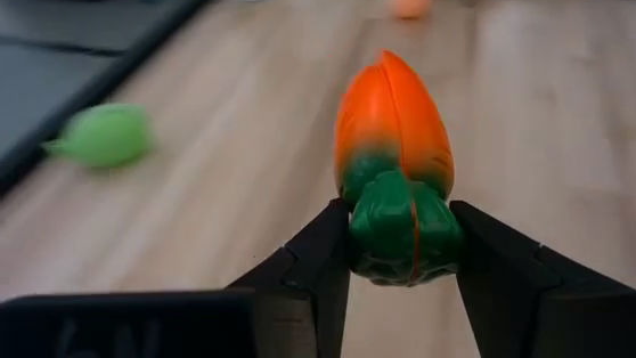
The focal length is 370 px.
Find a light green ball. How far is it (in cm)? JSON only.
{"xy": [105, 139], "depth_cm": 32.7}
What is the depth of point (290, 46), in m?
0.465
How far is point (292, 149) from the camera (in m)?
0.348
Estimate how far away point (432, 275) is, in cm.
9.1
